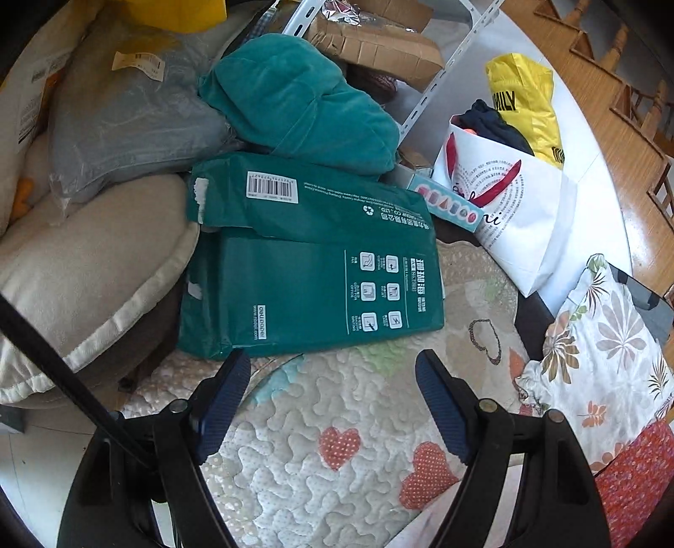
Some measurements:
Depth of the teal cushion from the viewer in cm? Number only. 27.8
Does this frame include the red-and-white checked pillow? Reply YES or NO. NO.
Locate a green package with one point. (312, 269)
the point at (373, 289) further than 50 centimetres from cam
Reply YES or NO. NO.
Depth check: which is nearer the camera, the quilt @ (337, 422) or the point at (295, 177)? quilt @ (337, 422)
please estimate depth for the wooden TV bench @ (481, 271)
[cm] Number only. Wooden TV bench not found.
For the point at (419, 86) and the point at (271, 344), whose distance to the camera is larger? point at (419, 86)
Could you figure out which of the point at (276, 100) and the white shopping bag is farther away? white shopping bag
